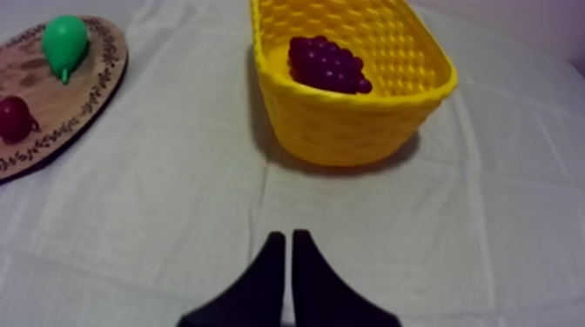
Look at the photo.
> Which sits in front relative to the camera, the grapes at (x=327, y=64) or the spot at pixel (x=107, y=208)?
The spot at pixel (x=107, y=208)
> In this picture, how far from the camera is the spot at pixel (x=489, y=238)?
Approximately 30 cm
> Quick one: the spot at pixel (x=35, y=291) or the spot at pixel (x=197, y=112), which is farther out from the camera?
The spot at pixel (x=197, y=112)
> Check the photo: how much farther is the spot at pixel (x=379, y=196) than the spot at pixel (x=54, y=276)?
Approximately 9 cm
